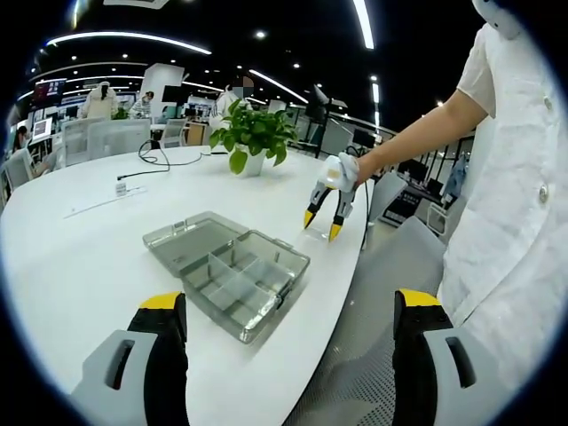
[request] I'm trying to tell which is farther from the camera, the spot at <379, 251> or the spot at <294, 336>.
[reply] The spot at <379, 251> is more distant.
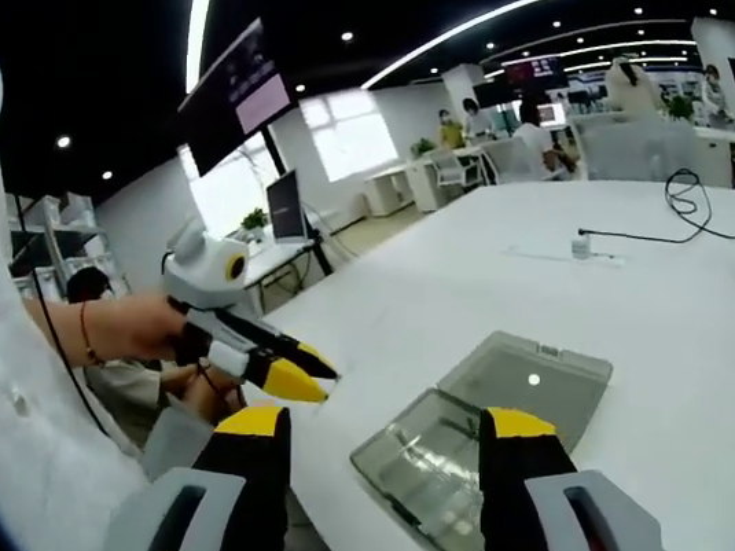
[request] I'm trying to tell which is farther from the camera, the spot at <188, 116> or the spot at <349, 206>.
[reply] The spot at <349, 206> is more distant.
